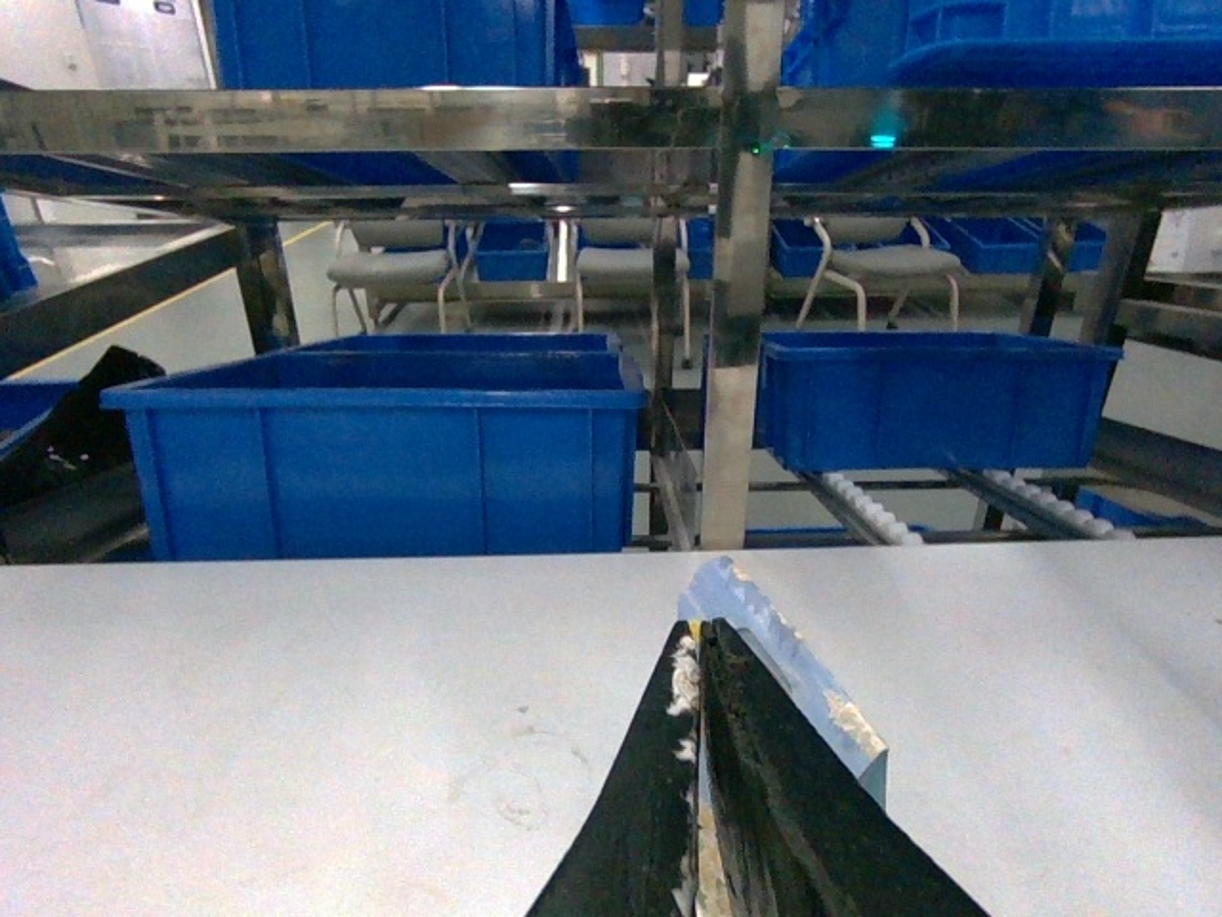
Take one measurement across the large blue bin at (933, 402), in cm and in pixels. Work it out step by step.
True span ≈ 46.1 cm
Edges: (766, 402), (1102, 402)
Span in the image = 1102 − 766 = 336 px
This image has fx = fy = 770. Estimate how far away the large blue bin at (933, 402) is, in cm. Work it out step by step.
Distance = focal length × true span ÷ span in the image = 770 × 46.1 ÷ 336 = 105.6 cm
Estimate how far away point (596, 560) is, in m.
0.644
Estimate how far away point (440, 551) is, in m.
0.720
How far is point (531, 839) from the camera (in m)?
0.398
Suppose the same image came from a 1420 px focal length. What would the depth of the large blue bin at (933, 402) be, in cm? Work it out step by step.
Distance = focal length × true span ÷ span in the image = 1420 × 46.1 ÷ 336 = 194.8 cm
